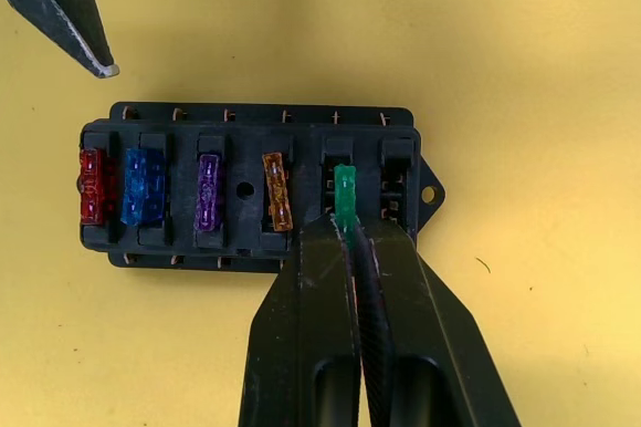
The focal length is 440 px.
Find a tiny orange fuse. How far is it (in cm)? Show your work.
Pixel: (280, 210)
Edge pixels: (271, 152), (283, 230)
Apparent size = √((283 - 271)² + (230 - 152)²) = 79 px
True size ≈ 2.2 cm
Depth = focal length × true size / apparent size = 440 × 2.2 / 79 = 12.3 cm
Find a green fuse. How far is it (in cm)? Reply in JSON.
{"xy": [346, 218], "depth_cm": 10.3}
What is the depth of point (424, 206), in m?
0.13
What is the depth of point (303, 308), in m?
0.06
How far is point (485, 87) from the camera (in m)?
0.14
